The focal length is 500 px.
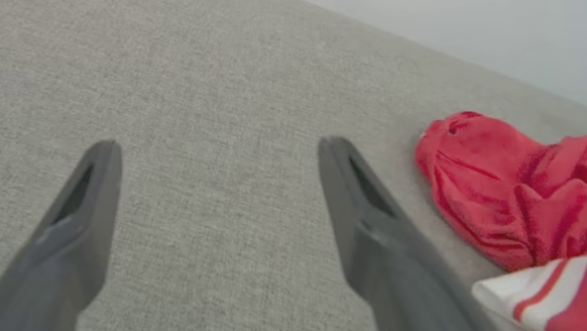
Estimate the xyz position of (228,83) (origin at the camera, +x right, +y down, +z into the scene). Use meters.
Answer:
(-0.037, -0.047, 0.280)

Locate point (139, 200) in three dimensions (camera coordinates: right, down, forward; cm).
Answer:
(-6.7, 1.5, 21.5)

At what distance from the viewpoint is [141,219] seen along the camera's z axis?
21.0cm

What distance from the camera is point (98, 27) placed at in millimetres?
279

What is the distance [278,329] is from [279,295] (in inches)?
0.53

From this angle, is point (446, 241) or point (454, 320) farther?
point (446, 241)

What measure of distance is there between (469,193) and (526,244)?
0.03 meters

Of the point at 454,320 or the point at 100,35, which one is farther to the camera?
the point at 100,35

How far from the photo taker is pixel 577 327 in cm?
20.2

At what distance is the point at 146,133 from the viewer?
0.24 meters

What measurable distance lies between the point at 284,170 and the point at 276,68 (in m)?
0.08

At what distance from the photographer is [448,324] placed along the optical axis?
0.07 metres

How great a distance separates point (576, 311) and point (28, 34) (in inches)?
11.30

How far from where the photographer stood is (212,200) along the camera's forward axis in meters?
0.23

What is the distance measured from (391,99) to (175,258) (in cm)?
17.5

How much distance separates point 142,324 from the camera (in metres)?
0.19

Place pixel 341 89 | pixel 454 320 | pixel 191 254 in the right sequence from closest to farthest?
pixel 454 320, pixel 191 254, pixel 341 89

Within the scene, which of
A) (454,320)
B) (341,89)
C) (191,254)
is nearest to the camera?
(454,320)

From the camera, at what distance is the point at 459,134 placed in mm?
272

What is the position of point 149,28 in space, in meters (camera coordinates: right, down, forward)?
(-0.090, -0.085, 0.294)

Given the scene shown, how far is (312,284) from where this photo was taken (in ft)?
0.72

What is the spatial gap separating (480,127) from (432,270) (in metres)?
0.21

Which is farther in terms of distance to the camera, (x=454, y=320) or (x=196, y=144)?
(x=196, y=144)
